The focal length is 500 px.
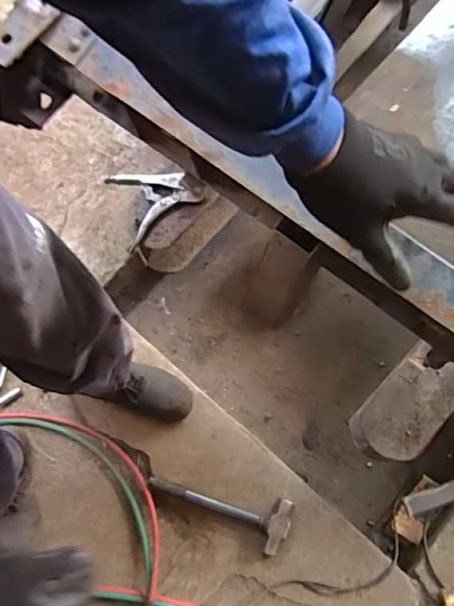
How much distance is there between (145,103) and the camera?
639mm

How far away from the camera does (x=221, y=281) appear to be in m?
1.478

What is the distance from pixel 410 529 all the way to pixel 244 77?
112.2cm

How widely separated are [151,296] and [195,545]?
27.46 inches

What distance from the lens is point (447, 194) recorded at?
0.453m

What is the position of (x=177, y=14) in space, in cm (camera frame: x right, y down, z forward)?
(-2.6, -16.2, 34.1)

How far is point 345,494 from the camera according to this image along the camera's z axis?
1.209m

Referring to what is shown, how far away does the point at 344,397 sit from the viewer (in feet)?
4.346

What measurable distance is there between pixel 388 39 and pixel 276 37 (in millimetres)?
1173

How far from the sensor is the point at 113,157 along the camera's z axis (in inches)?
59.39

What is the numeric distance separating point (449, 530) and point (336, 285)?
704 millimetres

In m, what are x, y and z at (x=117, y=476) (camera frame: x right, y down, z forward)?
(-0.267, 0.436, 1.193)

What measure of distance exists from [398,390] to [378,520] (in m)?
0.450

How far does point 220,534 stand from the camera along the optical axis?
1.105m

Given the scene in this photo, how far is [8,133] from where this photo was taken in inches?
60.95

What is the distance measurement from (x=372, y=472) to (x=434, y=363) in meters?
0.649

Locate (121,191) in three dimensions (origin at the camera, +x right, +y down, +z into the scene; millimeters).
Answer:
(-271, -269, 1454)

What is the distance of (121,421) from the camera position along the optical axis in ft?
4.036
